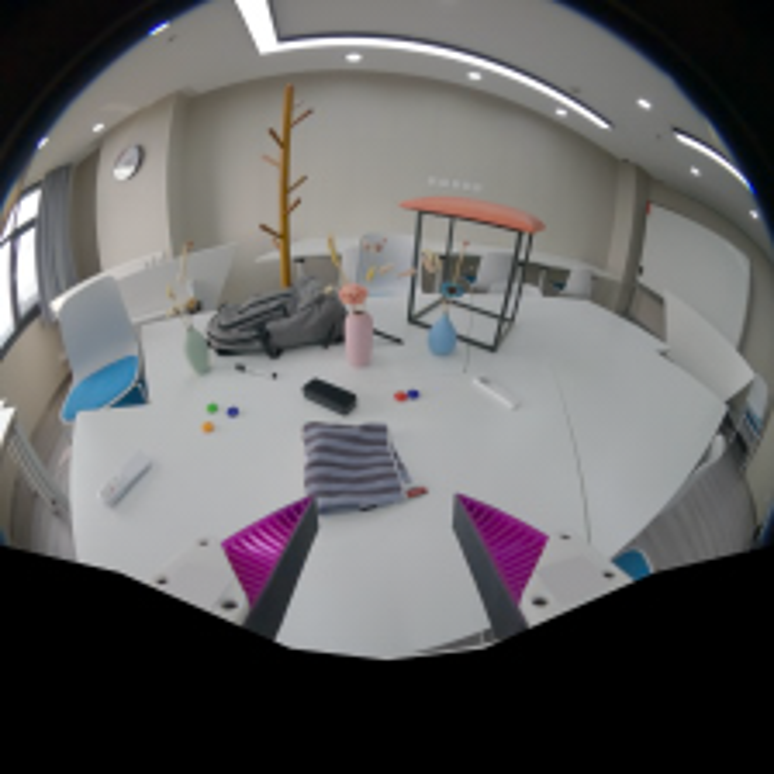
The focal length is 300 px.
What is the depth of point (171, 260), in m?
1.26
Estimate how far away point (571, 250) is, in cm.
314.9
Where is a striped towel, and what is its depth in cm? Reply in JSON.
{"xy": [347, 464], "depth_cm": 52.9}
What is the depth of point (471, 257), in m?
2.85
